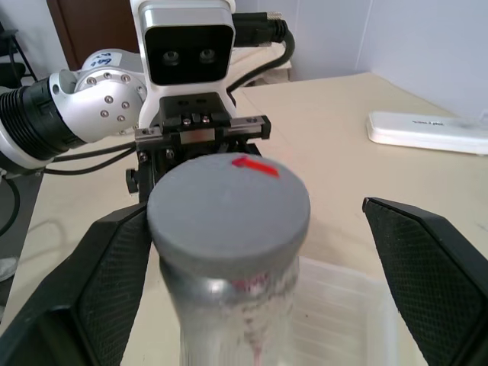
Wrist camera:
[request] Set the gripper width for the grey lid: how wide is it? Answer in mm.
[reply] 46 mm
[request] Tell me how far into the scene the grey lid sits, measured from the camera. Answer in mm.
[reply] 83 mm
